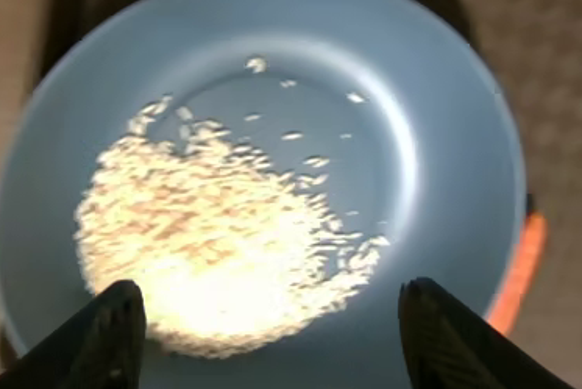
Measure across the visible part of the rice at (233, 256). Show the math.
Real size: about 13.2 cm
Opposite edges: (90, 182), (335, 308)
Apparent size = sqrt((335 - 90)^2 + (308 - 182)^2) = 276 px
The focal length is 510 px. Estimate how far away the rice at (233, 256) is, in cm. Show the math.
Distance from the camera = focal length * real size / apparent size = 510 * 13.2 / 276 = 24.4 cm
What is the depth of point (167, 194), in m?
0.22
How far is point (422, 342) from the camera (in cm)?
8.4
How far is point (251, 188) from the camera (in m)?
0.23
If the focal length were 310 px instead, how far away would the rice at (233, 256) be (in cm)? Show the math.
Distance from the camera = focal length * real size / apparent size = 310 * 13.2 / 276 = 14.8 cm
